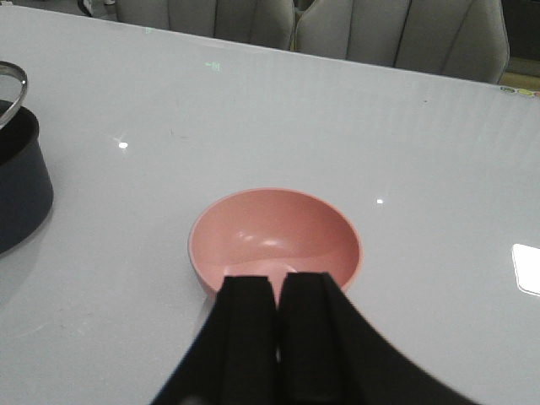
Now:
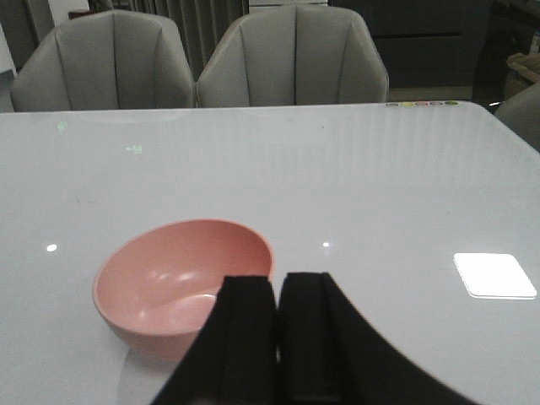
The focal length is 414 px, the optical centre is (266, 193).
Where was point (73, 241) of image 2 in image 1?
[166, 176]
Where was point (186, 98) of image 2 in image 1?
[283, 34]
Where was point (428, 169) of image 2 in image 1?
[532, 177]
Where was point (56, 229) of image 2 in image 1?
[152, 159]
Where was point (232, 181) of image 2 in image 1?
[320, 146]
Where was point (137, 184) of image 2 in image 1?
[228, 128]
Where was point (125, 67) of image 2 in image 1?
out of view
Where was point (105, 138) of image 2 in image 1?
[201, 69]
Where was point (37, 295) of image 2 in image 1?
[132, 223]
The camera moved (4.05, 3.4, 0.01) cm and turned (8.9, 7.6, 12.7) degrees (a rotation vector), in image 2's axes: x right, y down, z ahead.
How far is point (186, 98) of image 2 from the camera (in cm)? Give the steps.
In image 1: (283, 34)
Lens distortion: small
With the camera's turn undone = (283, 34) rotated by (-8.9, -7.6, -12.7) degrees = (202, 109)
Parallax in x = 202 - 186 = 16 px
Pixels from centre = 202 - 266 = -64 px
Depth = (focal length · move right - pixels from centre · move ahead) / parallax = (414 · 4.05 - (-64) · 0.01) / 16 = (1676.7 - (-0.64)) / 16 = 1677.34 / 16 = 104.8 cm
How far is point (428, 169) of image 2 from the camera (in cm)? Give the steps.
In image 1: (532, 177)
Lens distortion: small
With the camera's turn undone = (532, 177) rotated by (-8.9, -7.6, -12.7) degrees = (457, 192)
Parallax in x = 457 - 428 = 29 px
Pixels from centre = 457 - 266 = 191 px
Depth = (focal length · move right - pixels from centre · move ahead) / parallax = (414 · 4.05 - 191 · 0.01) / 29 = (1676.7 - 1.91) / 29 = 1674.79 / 29 = 57.8 cm
